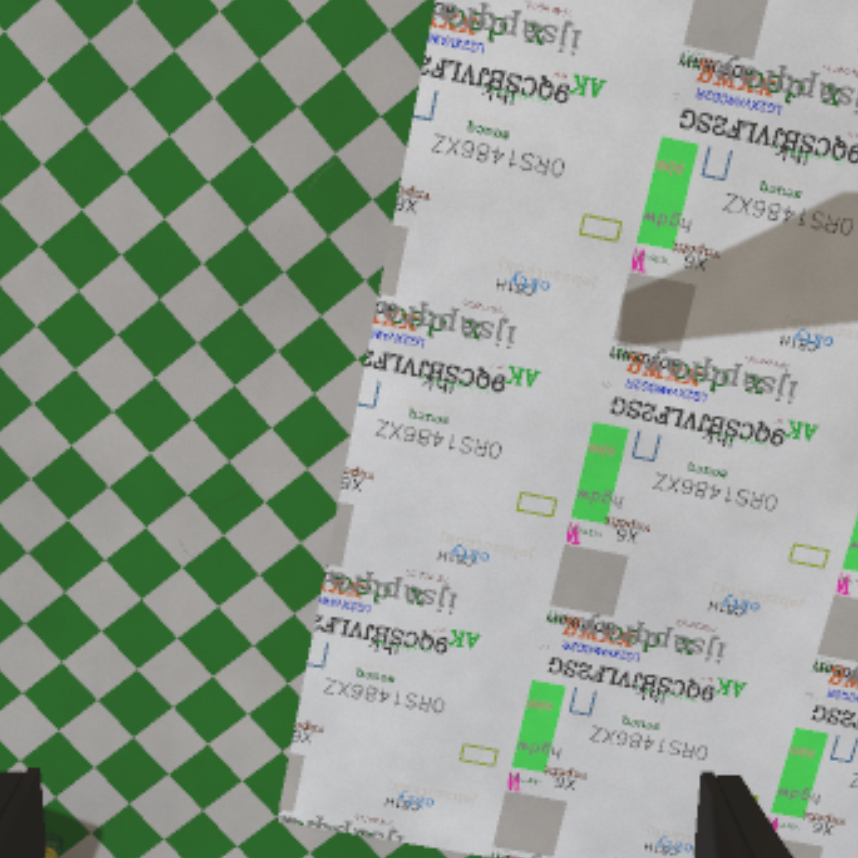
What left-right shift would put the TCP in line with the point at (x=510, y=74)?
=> Right: 0.035 m.
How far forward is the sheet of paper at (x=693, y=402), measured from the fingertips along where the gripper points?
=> ~0.184 m.
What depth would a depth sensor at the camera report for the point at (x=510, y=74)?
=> ~0.325 m.
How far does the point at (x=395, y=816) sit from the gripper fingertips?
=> ~0.226 m.
